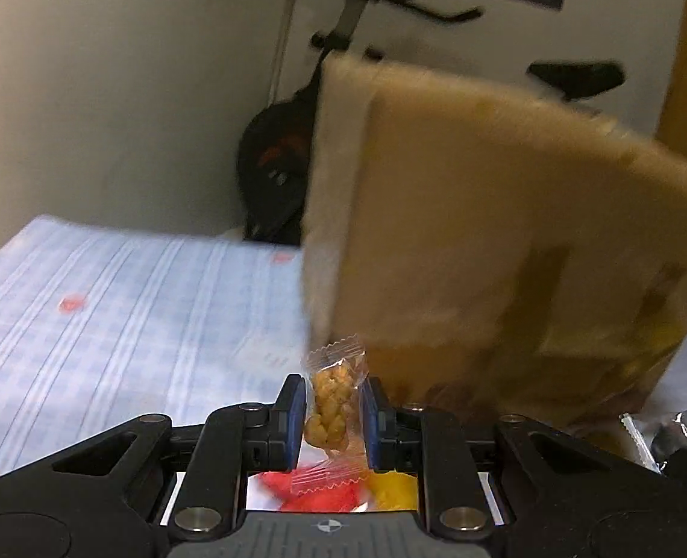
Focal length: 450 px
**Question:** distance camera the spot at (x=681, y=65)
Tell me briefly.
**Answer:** Around 21.1 inches.

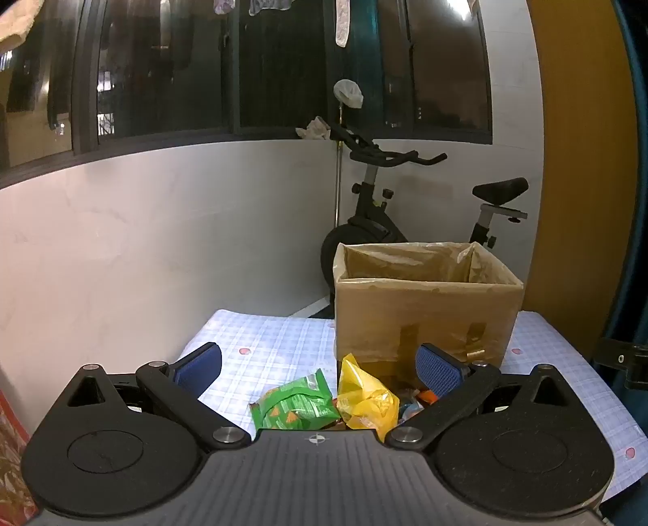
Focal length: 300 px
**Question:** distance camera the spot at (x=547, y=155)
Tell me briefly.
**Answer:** Around 24.3 inches.

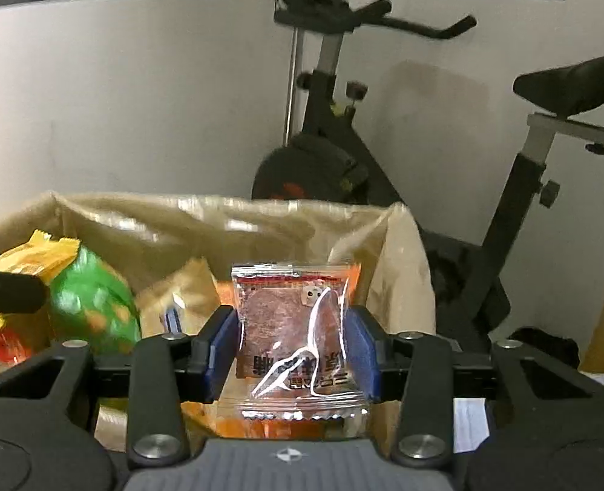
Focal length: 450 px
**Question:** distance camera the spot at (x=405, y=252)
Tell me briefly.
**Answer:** Around 10.0 inches.

